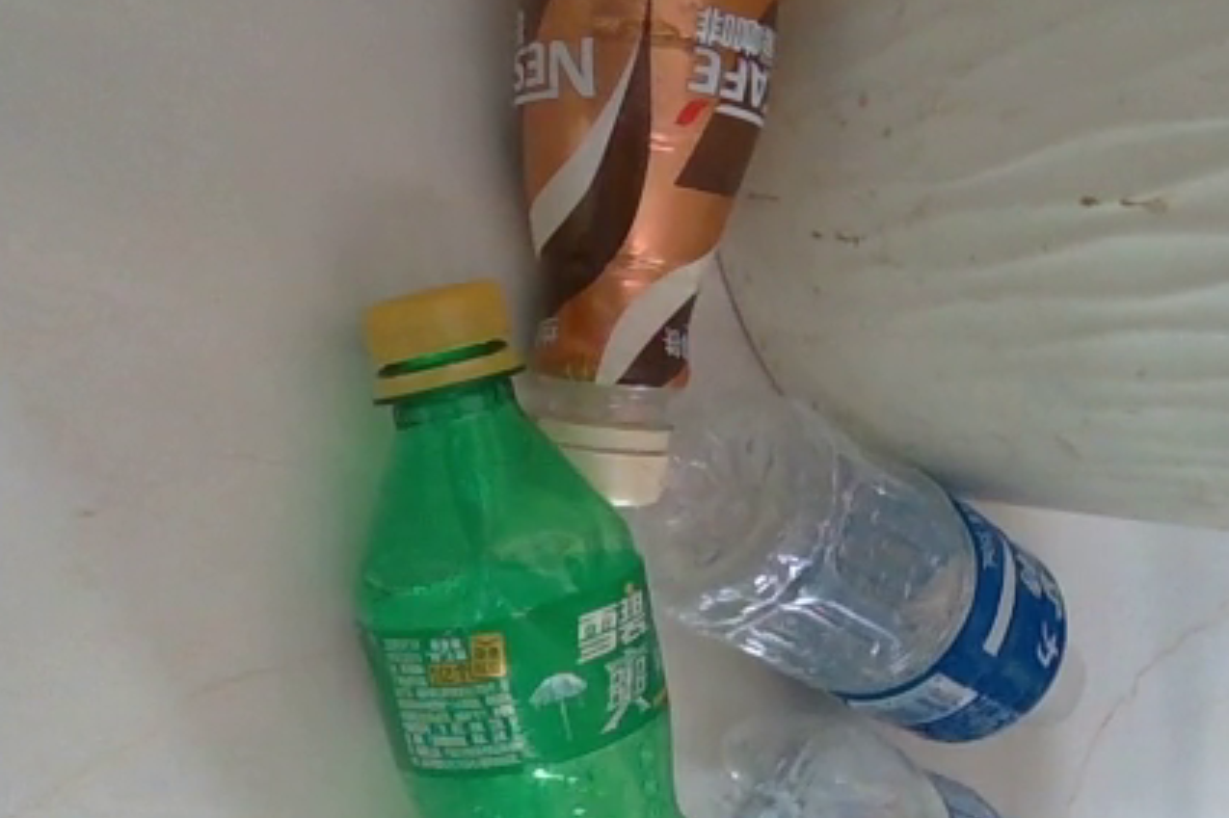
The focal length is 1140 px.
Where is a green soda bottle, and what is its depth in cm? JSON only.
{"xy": [504, 585], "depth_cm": 22.1}
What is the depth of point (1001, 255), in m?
0.242
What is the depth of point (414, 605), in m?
0.225
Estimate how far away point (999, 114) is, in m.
0.231
